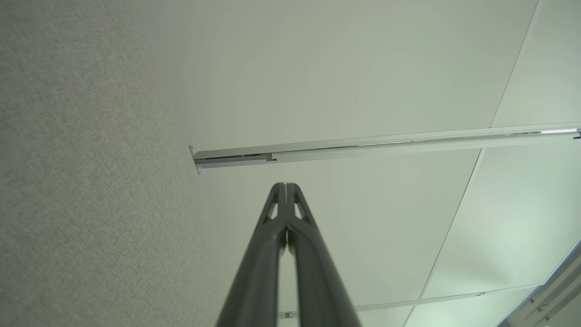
Between the surface at column 267, row 137 and the surface at column 369, row 292, what's closest to the camera? Answer: It's the surface at column 267, row 137.
farther from camera: the surface at column 411, row 39 than the surface at column 219, row 214? (yes/no) Answer: no
Estimate how far the surface at column 267, row 137 lies from the surface at column 369, row 292 in the physical scene. Answer: About 103.6 cm apart.
I want to know how far the surface at column 357, row 109 is from the camera. Answer: I'd estimate 69.5 cm.
For the surface at column 278, row 142 and the surface at column 385, row 254, whose distance to the camera is larger? Answer: Looks like the surface at column 385, row 254.
